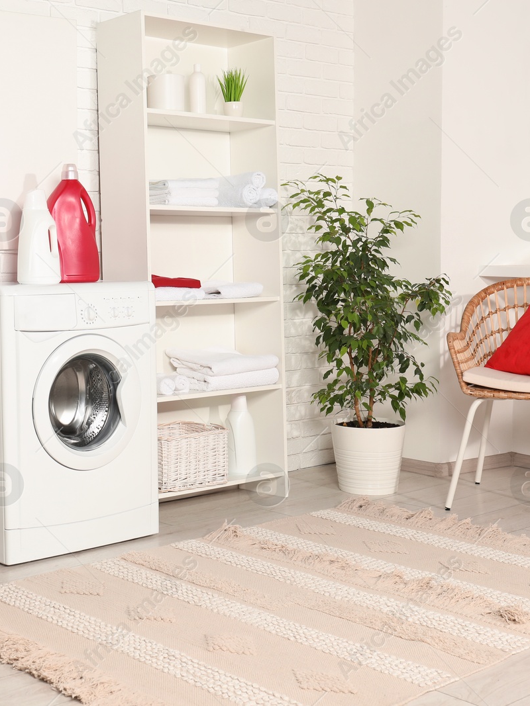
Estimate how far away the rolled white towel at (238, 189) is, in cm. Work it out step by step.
Opposite edges: (219, 183), (264, 183)
Actual size ≈ 16.9 cm
Size in the image = 264 - 219 = 45 px
Focal length ≈ 920 px
Distance from the camera = focal length · actual size / size in the image = 920 · 16.9 / 45 = 345.5 cm
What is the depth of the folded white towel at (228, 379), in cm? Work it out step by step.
Opposite edges: (176, 372), (278, 377)
Actual size ≈ 38.3 cm
Size in the image = √((278 - 176)² + (377 - 372)²) = 102 px
Distance from the camera = focal length · actual size / size in the image = 920 · 38.3 / 102 = 345.5 cm
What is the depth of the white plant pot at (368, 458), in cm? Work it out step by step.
Opposite edges: (331, 433), (404, 433)
Actual size ≈ 28.7 cm
Size in the image = 404 - 331 = 73 px
Distance from the camera = focal length · actual size / size in the image = 920 · 28.7 / 73 = 361.7 cm
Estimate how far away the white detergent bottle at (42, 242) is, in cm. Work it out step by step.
Opposite edges: (39, 189), (39, 283)
Actual size ≈ 30.8 cm
Size in the image = 283 - 189 = 94 px
Distance from the camera = focal length · actual size / size in the image = 920 · 30.8 / 94 = 301.4 cm
